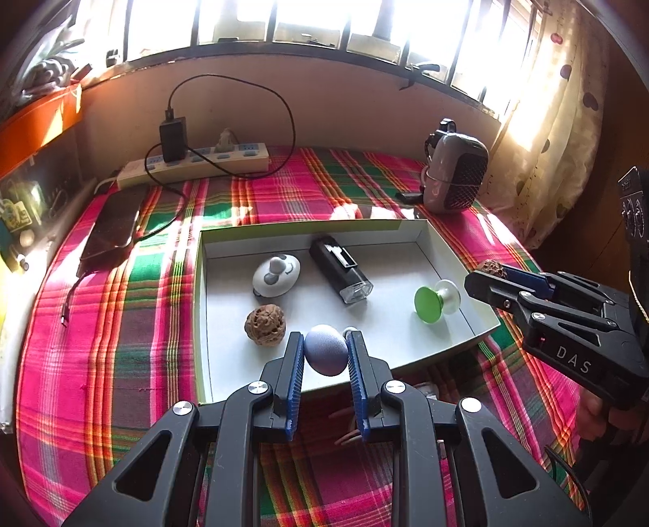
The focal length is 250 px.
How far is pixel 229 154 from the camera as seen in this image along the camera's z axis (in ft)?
1.113

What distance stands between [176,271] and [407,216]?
0.984 feet

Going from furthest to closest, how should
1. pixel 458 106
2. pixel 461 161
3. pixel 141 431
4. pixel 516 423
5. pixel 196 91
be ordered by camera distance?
1. pixel 458 106
2. pixel 196 91
3. pixel 461 161
4. pixel 516 423
5. pixel 141 431

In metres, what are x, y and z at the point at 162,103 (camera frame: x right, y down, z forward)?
(-0.290, -0.308, 0.298)

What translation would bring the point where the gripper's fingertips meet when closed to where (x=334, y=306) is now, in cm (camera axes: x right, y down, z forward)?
(0.9, -0.9, 7.9)

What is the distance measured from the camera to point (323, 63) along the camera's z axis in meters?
0.338

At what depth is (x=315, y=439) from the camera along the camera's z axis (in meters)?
0.137

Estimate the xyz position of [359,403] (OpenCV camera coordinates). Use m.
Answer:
(0.011, 0.042, 0.073)

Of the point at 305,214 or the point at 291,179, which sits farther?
the point at 291,179

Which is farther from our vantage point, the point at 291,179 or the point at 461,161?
the point at 291,179

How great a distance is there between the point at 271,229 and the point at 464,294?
7.74 inches

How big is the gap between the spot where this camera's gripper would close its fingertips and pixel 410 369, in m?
0.077

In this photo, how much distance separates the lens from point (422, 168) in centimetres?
51.4

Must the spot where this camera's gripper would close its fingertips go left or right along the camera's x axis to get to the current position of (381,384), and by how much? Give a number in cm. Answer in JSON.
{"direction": "right", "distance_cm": 2.0}

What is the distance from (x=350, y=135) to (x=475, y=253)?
0.349 meters

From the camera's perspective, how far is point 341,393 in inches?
6.09

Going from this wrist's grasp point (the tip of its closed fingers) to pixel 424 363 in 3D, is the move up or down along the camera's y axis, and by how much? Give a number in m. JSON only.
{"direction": "down", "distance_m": 0.030}

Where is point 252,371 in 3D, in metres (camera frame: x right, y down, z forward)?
(-0.050, 0.066, 0.160)

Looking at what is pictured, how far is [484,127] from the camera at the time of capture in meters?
0.515

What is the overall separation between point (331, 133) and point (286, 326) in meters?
0.430

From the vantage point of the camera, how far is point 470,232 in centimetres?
34.9

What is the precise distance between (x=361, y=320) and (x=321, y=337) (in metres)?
0.102

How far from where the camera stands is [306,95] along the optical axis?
38.1 centimetres

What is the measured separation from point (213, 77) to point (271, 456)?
51.9 cm

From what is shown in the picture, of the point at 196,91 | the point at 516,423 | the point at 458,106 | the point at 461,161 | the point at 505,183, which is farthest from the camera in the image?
the point at 505,183

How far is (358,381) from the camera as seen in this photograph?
79mm

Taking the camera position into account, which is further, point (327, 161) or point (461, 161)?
point (327, 161)
